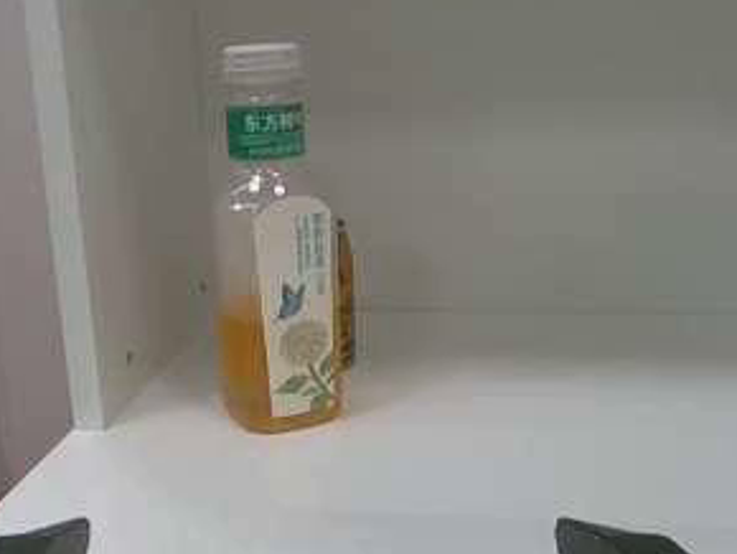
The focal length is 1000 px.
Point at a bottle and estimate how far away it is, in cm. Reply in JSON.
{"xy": [273, 224], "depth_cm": 51.1}
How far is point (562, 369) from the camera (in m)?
0.616
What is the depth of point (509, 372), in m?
0.617
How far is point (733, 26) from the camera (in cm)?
64.8
